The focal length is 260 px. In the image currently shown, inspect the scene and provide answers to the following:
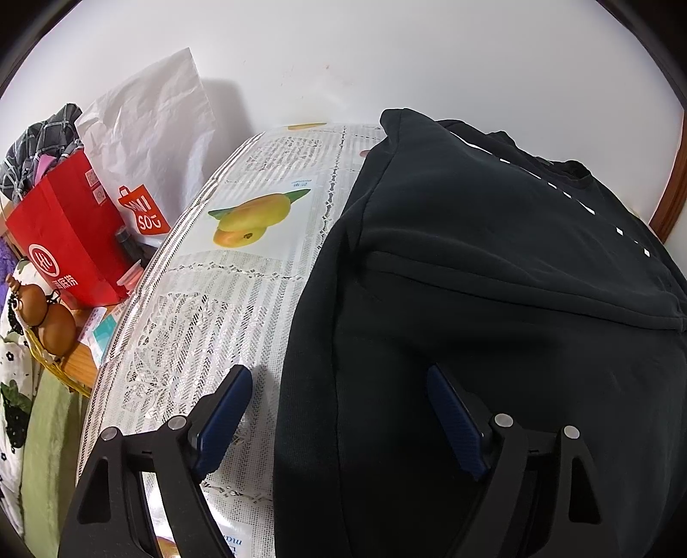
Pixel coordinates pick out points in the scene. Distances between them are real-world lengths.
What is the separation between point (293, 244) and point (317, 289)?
0.190ft

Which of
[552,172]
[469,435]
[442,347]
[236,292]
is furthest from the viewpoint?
[552,172]

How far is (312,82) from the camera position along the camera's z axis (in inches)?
11.13

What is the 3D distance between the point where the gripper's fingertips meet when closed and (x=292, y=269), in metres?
0.06

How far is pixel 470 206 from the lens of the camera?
0.15m

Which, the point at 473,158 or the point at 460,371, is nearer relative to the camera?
the point at 460,371

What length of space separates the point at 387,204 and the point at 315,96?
290 millimetres

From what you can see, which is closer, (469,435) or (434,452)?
(469,435)

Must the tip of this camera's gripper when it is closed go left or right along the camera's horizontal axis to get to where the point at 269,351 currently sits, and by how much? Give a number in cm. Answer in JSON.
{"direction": "left", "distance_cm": 3.5}

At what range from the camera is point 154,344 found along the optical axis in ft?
0.40

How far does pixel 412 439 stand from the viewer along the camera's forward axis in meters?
0.09

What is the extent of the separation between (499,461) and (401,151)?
0.22 m

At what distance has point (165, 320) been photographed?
0.13 m

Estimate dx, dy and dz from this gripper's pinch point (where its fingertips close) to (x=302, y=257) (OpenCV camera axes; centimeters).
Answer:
(-2.4, -5.7, 2.7)

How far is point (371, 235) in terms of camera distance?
0.13 meters

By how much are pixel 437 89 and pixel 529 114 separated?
161 millimetres

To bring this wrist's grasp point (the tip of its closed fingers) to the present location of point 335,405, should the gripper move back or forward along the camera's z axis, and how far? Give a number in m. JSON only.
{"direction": "back", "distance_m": 0.034}

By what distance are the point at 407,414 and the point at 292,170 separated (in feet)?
0.74

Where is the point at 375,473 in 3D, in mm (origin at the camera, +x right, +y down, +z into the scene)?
(13, 68, 83)

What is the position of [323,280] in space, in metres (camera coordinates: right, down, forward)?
(-0.009, -0.007, 0.123)

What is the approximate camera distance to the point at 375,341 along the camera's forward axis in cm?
11.2

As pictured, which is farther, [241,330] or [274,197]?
[274,197]

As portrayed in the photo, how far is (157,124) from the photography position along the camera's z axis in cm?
22.3

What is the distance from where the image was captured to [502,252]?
14.3 cm

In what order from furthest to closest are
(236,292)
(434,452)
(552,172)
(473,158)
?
(552,172) > (473,158) > (236,292) > (434,452)

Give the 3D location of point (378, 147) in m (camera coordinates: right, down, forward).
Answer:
(0.034, -0.139, 0.219)

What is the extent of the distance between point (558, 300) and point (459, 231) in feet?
0.26
